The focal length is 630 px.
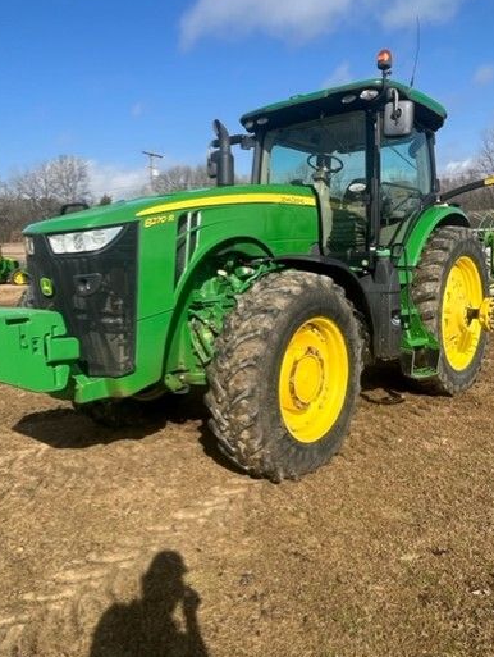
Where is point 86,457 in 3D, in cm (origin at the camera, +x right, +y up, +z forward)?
(-105, -84, 411)

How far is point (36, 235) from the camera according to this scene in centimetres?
358

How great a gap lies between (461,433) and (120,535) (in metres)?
2.55

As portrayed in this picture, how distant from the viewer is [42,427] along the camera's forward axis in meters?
4.86

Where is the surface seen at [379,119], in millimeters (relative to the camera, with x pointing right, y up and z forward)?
(965, 1520, 4527)

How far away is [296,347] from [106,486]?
137 cm

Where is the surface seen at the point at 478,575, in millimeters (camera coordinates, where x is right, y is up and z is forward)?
(984, -1052, 2695)

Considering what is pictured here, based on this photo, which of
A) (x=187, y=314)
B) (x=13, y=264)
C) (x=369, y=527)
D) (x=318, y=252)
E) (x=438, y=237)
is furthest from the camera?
(x=13, y=264)

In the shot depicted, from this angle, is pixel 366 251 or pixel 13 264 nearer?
pixel 366 251

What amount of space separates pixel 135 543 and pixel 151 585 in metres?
0.37

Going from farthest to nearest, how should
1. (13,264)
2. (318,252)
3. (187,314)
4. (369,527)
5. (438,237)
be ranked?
(13,264), (438,237), (318,252), (187,314), (369,527)

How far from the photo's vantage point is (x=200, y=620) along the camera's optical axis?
2459mm

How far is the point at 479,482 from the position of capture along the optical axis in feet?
11.9

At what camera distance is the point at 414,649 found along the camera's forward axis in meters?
2.26

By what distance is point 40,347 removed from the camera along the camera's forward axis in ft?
10.5

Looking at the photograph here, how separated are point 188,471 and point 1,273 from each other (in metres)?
21.4

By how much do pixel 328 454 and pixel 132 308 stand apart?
1.50 metres

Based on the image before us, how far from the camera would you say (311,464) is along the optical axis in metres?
3.70

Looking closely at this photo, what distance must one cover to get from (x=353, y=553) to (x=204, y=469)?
4.04 feet

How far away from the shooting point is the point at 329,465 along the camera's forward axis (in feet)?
12.7

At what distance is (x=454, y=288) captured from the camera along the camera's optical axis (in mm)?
5597

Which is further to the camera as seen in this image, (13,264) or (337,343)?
(13,264)
